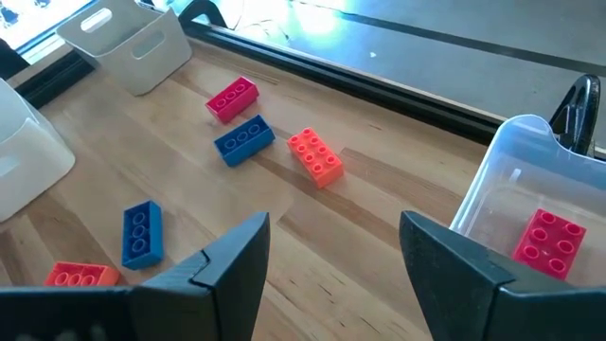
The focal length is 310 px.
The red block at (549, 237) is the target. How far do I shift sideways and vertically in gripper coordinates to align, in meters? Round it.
Move the gripper 0.17 m to the right and 0.07 m down.
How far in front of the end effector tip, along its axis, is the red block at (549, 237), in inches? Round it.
Something like 4 in.
